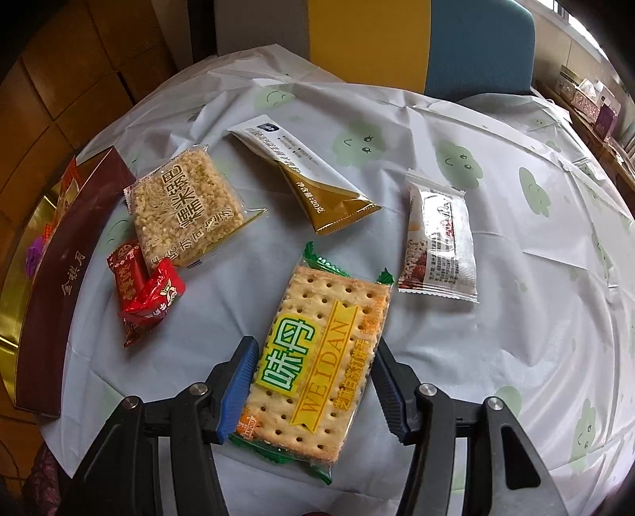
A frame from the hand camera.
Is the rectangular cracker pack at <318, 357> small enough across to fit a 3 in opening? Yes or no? Yes
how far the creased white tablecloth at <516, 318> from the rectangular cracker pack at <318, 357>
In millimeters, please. Roughly 127 mm.
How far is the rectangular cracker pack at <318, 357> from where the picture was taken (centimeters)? Approximately 10.1 cm.
